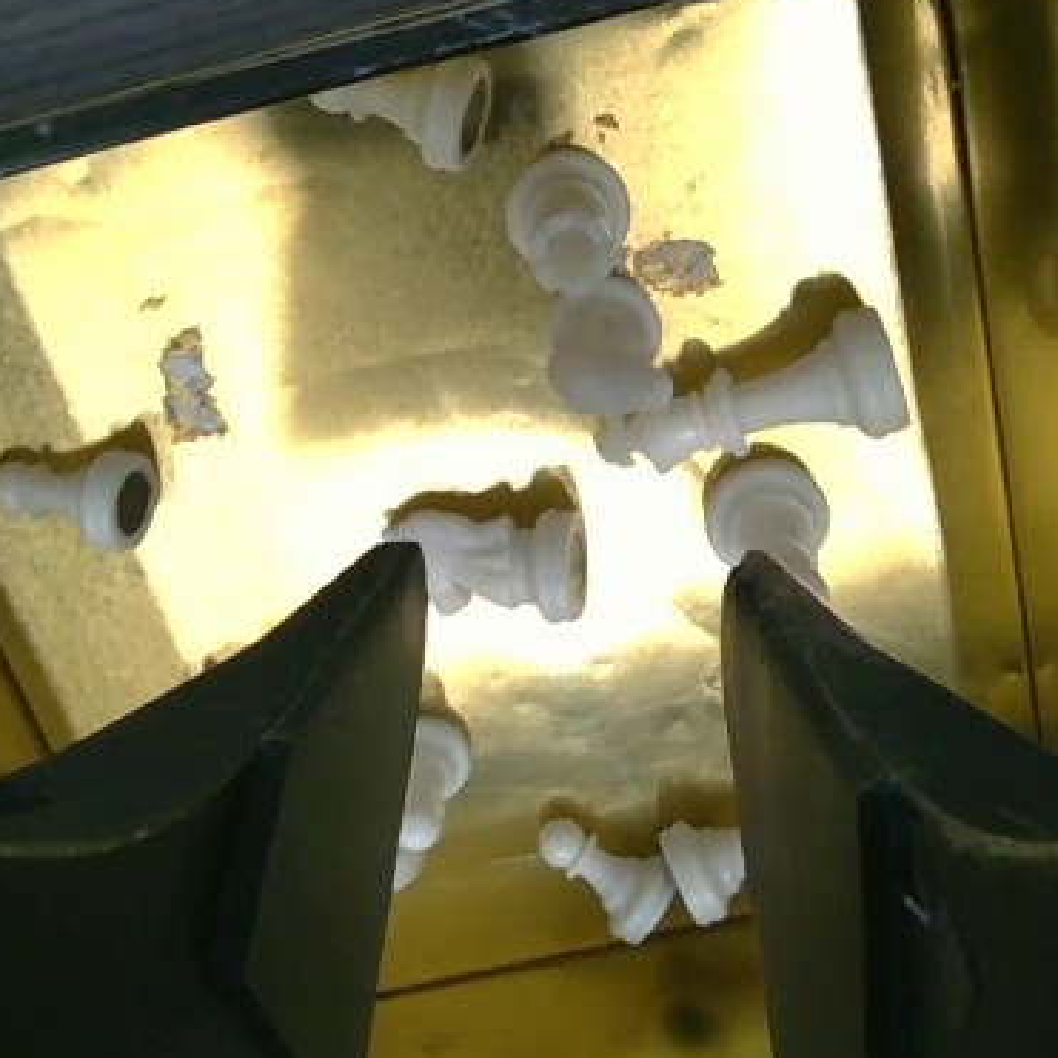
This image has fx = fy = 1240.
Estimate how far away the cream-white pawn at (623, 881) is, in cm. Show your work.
Actual span ~ 2.6 cm
Opposite edges: (565, 820), (660, 919)
Span in the image = sqrt((660 - 565)**2 + (919 - 820)**2) = 137 px
Distance from the camera = focal length * actual span / span in the image = 1240 * 2.6 / 137 = 23.5 cm
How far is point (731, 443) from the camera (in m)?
0.184
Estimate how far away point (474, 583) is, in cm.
19.3
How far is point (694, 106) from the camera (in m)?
0.177
